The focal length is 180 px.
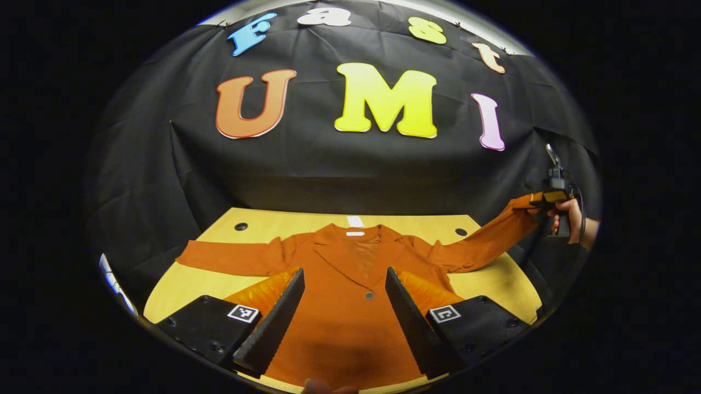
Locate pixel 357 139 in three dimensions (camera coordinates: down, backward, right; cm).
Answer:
(-21.7, -52.4, 2.9)

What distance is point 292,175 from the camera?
571 mm

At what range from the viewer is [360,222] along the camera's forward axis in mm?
629

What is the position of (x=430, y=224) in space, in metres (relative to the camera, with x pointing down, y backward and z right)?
(0.108, -0.634, 0.324)

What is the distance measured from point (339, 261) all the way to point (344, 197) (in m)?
0.278

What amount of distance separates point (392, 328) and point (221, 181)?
0.782m

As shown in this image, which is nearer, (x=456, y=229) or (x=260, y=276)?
(x=260, y=276)

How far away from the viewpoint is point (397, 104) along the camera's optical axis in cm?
47.4

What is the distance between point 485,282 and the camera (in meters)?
0.328

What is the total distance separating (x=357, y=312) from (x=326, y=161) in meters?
0.489

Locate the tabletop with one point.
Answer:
(493,284)

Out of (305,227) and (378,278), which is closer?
(378,278)

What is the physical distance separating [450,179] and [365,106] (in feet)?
1.413

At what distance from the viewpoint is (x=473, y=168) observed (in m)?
0.557

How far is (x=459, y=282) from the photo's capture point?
34.6 cm

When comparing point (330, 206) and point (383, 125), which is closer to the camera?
point (383, 125)

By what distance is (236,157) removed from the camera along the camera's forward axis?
52.8 cm

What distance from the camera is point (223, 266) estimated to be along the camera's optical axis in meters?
0.352
